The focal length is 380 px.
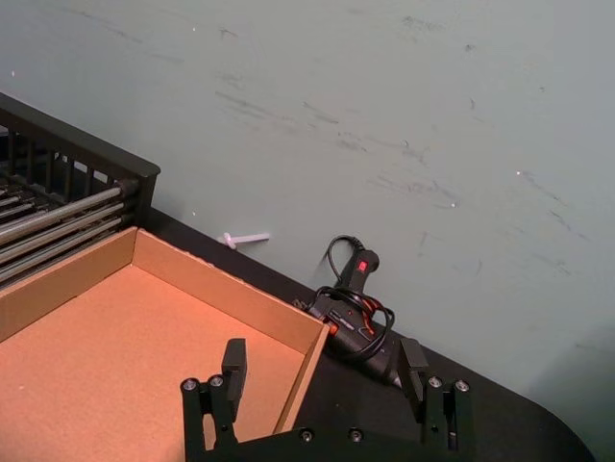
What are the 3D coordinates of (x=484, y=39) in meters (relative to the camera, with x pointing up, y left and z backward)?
(0.164, -0.146, -0.312)

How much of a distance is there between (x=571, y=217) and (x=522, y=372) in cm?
17.6

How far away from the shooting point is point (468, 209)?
1.189 feet

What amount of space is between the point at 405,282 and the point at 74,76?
0.458 m

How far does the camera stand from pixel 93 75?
1.448ft

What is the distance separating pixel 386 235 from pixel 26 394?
31.9cm

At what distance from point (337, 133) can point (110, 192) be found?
0.213 metres

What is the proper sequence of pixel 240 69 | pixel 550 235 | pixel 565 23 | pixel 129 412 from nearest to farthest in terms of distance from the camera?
pixel 129 412
pixel 565 23
pixel 550 235
pixel 240 69

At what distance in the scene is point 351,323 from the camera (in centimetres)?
34.4

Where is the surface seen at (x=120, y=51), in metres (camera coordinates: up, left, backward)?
(0.207, 0.212, -0.420)

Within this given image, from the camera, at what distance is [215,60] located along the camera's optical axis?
1.276 feet

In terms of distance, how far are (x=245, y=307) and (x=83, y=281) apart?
13.5 centimetres

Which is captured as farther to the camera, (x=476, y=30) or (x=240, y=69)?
(x=240, y=69)

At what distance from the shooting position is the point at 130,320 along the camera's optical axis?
30.6 centimetres

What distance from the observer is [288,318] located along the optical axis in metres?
0.336

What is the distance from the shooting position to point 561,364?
0.387 metres

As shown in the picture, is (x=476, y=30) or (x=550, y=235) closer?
(x=476, y=30)

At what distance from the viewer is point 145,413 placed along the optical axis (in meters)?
0.244

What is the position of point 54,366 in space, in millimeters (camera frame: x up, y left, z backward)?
(-86, 170, -250)

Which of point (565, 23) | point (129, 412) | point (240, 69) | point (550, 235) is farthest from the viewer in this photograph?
point (240, 69)

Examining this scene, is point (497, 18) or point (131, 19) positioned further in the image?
point (131, 19)

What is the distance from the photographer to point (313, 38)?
352mm

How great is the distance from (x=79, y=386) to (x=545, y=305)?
0.405 m
